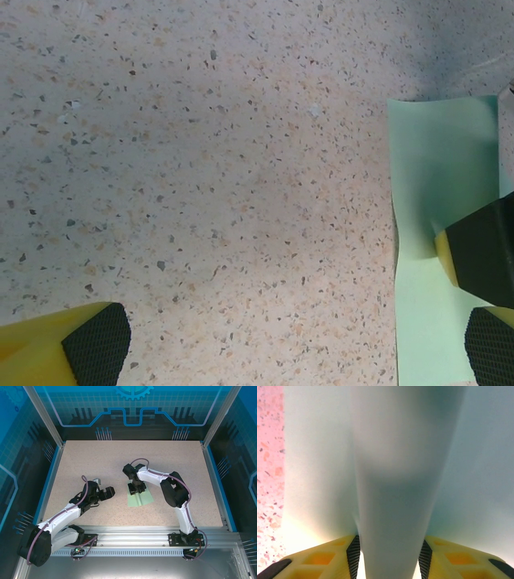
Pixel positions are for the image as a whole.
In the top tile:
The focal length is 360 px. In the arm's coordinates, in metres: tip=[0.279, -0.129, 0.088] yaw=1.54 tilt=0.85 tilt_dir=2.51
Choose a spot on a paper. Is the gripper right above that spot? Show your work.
Paper: at (443, 183)
Spot straight below the gripper: (201, 295)
Offset right in the image ≈ 0.176 m
Offset up in the image ≈ 0.072 m
Image right, in the arm's axes = (cos(yaw), sin(yaw)) = (cos(1.54), sin(1.54)) = (0.031, 1.000)
Image up, in the arm's axes = (-sin(yaw), cos(yaw)) = (-1.000, 0.031)
Move = offset right · image right + offset up · image up = 0.176 · (0.031, 1.000) + 0.072 · (-1.000, 0.031) = (-0.067, 0.178) m
Goal = tip + move = (0.279, -0.129) + (-0.067, 0.178) = (0.212, 0.049) m
Length of the move = √((-0.067)² + 0.178²) = 0.190 m
Lined up (within 0.02 m)? 0.190 ≥ 0.02, so no
